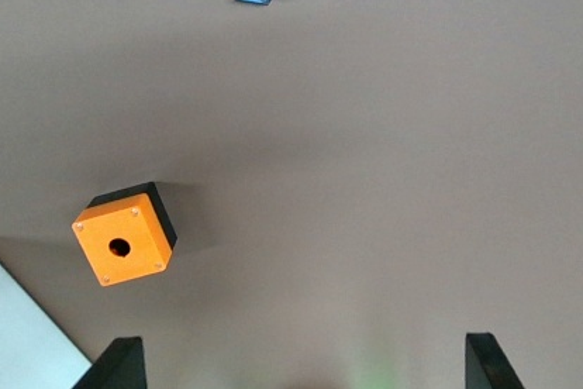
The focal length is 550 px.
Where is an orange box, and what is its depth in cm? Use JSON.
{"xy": [127, 236], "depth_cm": 54.7}
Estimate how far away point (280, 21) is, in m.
0.547
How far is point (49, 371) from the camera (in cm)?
59.4
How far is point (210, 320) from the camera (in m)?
0.662
